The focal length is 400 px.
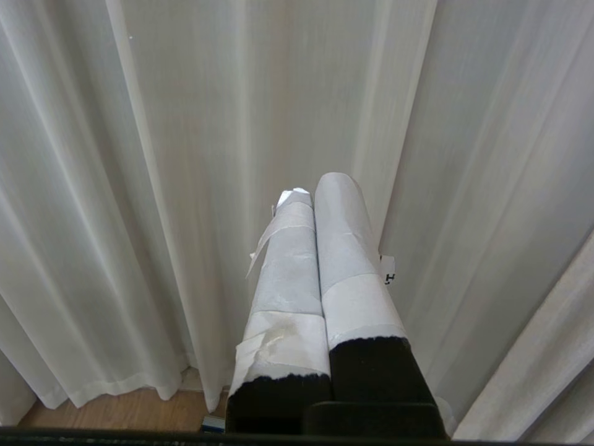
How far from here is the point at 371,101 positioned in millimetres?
594

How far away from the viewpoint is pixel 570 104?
556mm

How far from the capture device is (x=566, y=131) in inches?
22.89

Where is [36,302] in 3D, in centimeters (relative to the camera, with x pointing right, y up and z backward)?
(-58.0, -17.7, -86.0)

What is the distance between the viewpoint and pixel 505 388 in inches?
34.39

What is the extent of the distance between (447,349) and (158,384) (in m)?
0.773

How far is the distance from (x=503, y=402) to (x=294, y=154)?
0.734 metres

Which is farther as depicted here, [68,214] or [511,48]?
[68,214]

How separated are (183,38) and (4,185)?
426 mm

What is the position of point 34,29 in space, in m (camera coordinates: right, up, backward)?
(-0.351, 0.259, -0.517)

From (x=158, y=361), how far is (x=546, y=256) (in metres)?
0.922

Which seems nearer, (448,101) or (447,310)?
(448,101)

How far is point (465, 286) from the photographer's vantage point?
2.524ft

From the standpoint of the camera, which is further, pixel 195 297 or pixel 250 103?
pixel 195 297

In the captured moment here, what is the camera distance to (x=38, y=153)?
2.108ft

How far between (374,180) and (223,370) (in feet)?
2.262

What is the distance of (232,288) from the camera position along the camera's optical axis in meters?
0.851

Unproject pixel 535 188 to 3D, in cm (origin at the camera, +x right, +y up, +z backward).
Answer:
(37.8, 5.5, -64.6)

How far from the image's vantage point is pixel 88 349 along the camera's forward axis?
3.281 feet

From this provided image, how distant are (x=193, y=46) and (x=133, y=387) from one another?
101.2 cm

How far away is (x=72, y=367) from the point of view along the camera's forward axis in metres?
1.025
